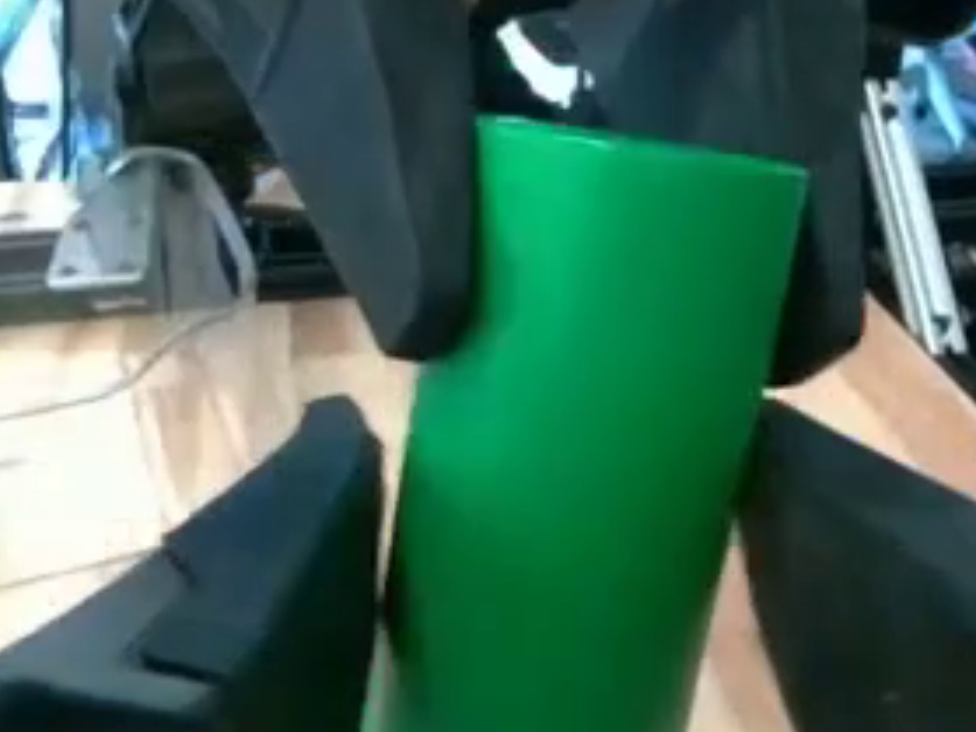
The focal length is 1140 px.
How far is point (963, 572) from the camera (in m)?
0.070
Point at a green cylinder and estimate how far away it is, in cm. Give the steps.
Location: (585, 411)
Endpoints: (406, 464), (724, 536)
Apparent size = sqrt((724 - 406)^2 + (536 - 464)^2) = 326 px
Real size: about 2.7 cm
Distance from the camera = focal length * real size / apparent size = 1140 * 2.7 / 326 = 9.4 cm
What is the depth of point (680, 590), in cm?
9.4
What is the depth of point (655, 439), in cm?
8.9
